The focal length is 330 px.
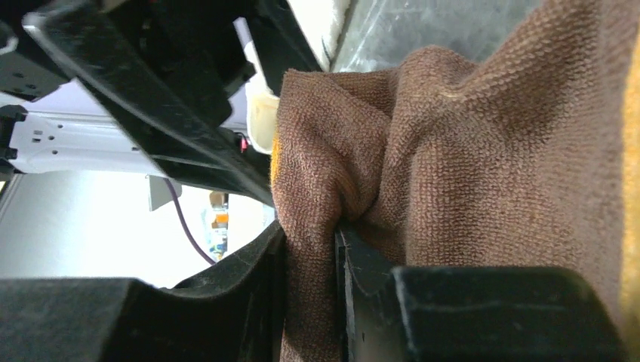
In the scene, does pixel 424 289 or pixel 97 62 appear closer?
pixel 424 289

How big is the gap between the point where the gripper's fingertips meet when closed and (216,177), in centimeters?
7.1

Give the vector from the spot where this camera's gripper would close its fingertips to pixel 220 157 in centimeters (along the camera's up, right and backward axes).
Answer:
(2.9, -4.4, -0.7)

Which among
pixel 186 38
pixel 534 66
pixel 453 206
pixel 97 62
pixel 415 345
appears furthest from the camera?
pixel 186 38

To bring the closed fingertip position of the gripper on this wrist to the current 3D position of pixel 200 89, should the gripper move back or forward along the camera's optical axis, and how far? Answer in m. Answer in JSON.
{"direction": "forward", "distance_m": 0.036}

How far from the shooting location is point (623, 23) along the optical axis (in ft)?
0.226

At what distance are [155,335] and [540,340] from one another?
0.040 meters

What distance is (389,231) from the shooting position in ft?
0.406

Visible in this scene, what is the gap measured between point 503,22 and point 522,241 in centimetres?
7.5

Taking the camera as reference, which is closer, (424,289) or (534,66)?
(424,289)

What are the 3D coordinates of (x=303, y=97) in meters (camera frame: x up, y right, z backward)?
(0.031, -0.009, -0.125)

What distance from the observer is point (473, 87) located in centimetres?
9.1

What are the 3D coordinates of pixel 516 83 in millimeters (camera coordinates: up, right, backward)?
(25, 50, -85)

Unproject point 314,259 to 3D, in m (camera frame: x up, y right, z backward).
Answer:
(-0.028, -0.004, -0.114)

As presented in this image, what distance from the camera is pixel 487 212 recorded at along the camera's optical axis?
101 millimetres

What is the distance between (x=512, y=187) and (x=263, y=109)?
403 millimetres

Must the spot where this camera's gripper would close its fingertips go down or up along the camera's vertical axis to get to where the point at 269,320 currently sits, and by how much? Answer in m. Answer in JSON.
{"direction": "down", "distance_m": 0.019}

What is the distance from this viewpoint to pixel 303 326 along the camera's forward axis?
111 mm

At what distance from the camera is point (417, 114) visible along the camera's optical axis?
0.336 ft

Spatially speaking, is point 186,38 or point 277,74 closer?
point 186,38

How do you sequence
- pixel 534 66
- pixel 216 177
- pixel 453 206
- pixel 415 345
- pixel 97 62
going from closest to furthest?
1. pixel 415 345
2. pixel 534 66
3. pixel 453 206
4. pixel 97 62
5. pixel 216 177

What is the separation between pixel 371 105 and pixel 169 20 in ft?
0.350

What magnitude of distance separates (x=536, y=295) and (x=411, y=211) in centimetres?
8.0

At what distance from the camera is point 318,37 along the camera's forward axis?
0.299m

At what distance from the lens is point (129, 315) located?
0.107 feet

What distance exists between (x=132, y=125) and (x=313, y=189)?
0.102 metres

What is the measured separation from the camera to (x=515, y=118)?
90mm
